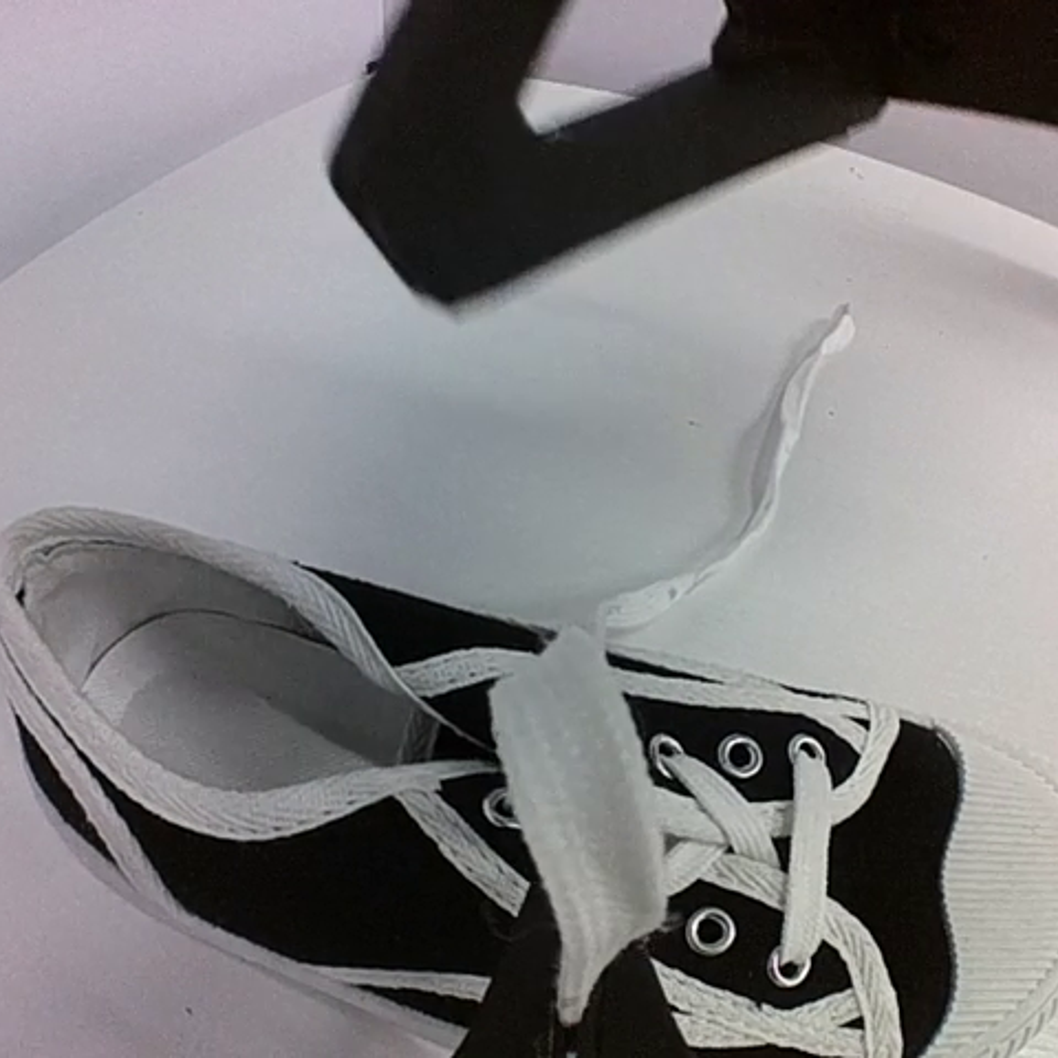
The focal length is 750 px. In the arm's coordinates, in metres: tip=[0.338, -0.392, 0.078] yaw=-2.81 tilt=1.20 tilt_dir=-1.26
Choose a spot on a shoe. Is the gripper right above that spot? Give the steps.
Shoe: pixel (474, 832)
Spot straight below the gripper: (559, 980)
Offset right in the image ≈ -0.015 m
Offset up in the image ≈ 0.012 m
Image right, in the arm's axes = (cos(yaw), sin(yaw)) = (cos(-2.81), sin(-2.81)) = (-0.946, -0.326)
Image up, in the arm's axes = (-sin(yaw), cos(yaw)) = (0.326, -0.946)
Move = offset right × image right + offset up × image up = -0.015 × (-0.946, -0.326) + 0.012 × (0.326, -0.946) = (0.018, -0.006) m
Target = tip + move = (0.338, -0.392) + (0.018, -0.006) = (0.356, -0.398) m
Length of the move = √(0.018² + (-0.006)²) = 0.019 m
Lined up (within 0.02 m)? 0.019 < 0.02, so yes
